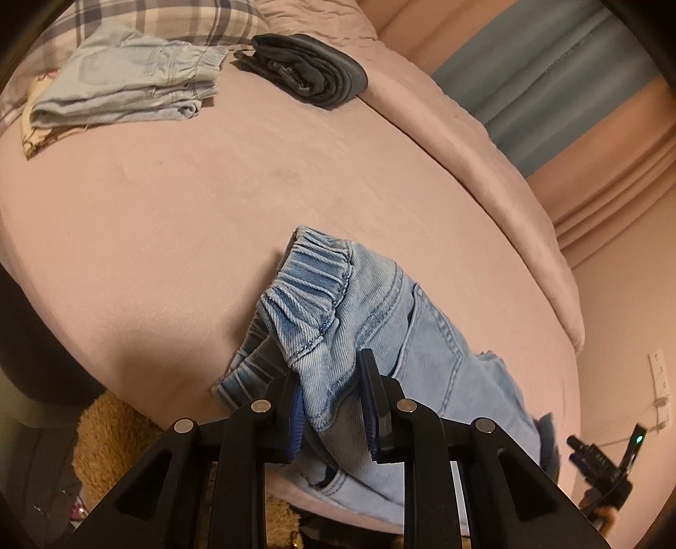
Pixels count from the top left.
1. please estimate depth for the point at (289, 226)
21.2 centimetres
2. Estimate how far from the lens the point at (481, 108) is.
91.3 centimetres
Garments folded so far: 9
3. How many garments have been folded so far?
So far, 9 garments have been folded.
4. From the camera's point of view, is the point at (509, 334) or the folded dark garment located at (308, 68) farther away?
The point at (509, 334)
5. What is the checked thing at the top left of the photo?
It looks like a pillow with a plaid cover.
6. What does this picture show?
A black two-jawed gripper is over a pair of blue jeans on a bed, with folded clothes farther back.
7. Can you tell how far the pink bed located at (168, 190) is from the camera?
16.4 centimetres
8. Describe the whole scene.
A gripper reaches over a pink-covered bed where some denim trousers lie loosely. Light and dark folded clothes sit near a plaid pillow at the far end. Pink and blue-grey curtains hang beyond the bed, and a white power strip is on the wall to the right.
